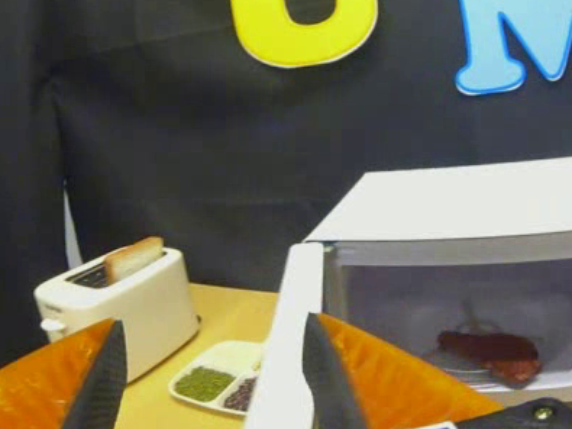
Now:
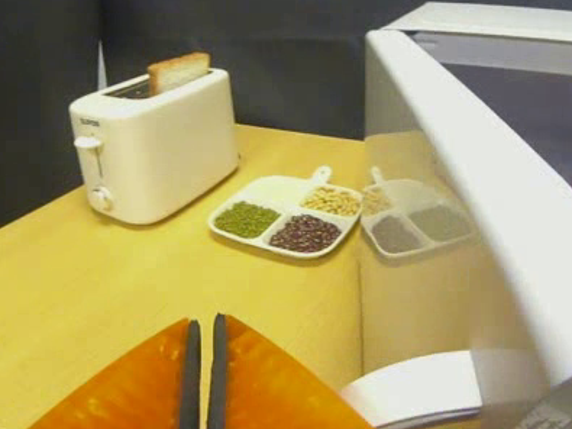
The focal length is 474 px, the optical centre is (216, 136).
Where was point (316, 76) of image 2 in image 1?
[270, 238]
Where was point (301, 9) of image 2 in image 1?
[252, 171]
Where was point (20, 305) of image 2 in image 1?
out of view
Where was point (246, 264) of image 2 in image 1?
[202, 424]
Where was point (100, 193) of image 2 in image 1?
hidden
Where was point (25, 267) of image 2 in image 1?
out of view
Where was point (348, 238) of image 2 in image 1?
hidden
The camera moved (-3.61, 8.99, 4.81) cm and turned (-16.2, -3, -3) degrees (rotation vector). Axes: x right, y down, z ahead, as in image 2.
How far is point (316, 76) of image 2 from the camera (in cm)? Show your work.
Same point in image 1: (270, 238)
Lens distortion: too large to triangulate
Estimated depth ≈ 82.8 cm
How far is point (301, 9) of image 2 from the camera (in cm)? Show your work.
Same point in image 1: (252, 171)
Lens distortion: too large to triangulate
Estimated depth ≈ 80.3 cm
